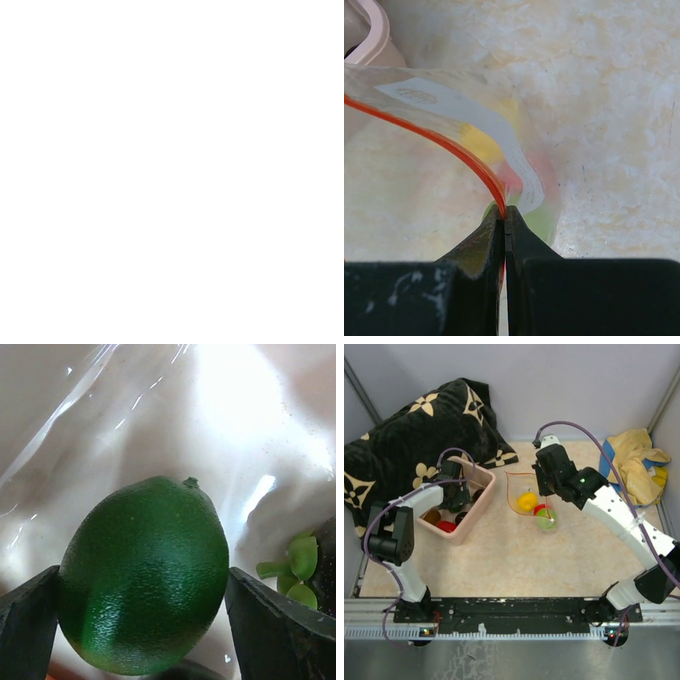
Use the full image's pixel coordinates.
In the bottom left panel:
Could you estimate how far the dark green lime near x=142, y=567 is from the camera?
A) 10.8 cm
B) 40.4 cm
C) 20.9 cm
A

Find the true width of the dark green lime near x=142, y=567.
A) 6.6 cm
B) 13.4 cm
A

